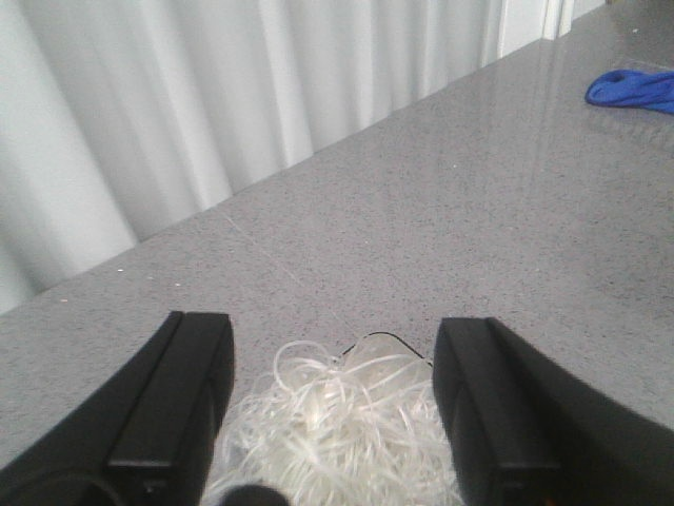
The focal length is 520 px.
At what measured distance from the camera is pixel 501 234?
0.557 meters

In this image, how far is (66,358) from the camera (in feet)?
1.603

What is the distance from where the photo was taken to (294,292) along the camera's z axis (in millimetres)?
524

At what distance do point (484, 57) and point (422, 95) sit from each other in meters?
0.160

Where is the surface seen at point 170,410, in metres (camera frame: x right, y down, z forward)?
(-0.027, 0.029, 0.083)

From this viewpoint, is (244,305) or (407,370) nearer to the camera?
(407,370)

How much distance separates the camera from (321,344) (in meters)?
0.471

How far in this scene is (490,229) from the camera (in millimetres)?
567

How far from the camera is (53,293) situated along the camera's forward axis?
562mm

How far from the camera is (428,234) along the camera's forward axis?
0.570 meters

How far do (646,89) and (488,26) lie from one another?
0.274 meters

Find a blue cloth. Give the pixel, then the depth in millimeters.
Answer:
(632, 89), 730 millimeters

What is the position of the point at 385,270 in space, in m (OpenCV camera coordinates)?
(0.050, 0.042, 0.534)

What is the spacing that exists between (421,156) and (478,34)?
313 millimetres

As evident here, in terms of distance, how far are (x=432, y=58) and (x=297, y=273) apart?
0.461m

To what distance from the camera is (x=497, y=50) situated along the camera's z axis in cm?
90.9

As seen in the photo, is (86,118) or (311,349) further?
(86,118)

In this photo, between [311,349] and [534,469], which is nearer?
[534,469]
